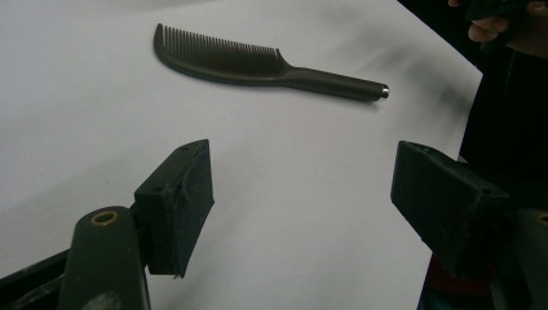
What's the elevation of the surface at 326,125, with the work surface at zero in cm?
approx. 0.0 centimetres
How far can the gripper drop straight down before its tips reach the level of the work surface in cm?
approx. 7.2 centimetres
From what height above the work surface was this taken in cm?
approx. 15.3 centimetres
